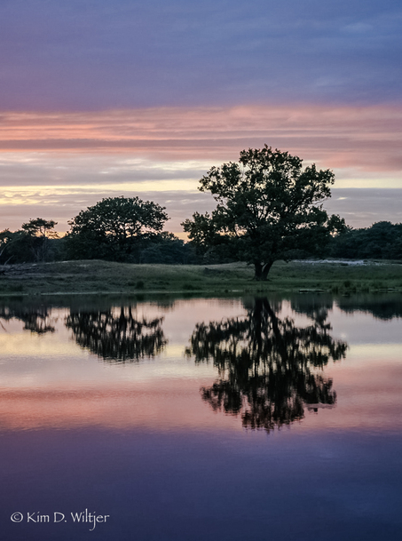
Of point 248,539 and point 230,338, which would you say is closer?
point 248,539

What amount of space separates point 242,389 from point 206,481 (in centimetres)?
494

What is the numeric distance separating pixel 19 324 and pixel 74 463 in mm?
18972

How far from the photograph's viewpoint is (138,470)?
752cm

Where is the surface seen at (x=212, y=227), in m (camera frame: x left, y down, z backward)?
(-1.13, -4.16, -64.94)

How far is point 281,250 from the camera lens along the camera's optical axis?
6322cm

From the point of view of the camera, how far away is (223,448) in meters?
8.25

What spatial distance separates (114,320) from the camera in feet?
89.5

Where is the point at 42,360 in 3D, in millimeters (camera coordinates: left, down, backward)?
(3893, 2197, -16294)

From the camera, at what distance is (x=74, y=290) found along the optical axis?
5384cm

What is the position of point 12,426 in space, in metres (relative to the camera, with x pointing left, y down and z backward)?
(2.74, 2.27, -9.67)

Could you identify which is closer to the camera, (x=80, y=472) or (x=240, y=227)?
(x=80, y=472)

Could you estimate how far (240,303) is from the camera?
38408 millimetres

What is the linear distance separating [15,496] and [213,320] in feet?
66.3

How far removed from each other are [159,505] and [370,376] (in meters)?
7.97

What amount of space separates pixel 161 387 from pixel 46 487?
5.43 m

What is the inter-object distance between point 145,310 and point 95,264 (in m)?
33.0

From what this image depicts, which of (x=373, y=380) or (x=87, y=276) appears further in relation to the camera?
(x=87, y=276)

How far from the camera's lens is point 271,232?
204ft

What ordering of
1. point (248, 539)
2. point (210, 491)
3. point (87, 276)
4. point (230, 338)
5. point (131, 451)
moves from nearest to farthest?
1. point (248, 539)
2. point (210, 491)
3. point (131, 451)
4. point (230, 338)
5. point (87, 276)

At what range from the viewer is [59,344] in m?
19.3

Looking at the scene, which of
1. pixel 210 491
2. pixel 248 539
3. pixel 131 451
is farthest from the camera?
pixel 131 451

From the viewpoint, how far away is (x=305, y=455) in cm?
795
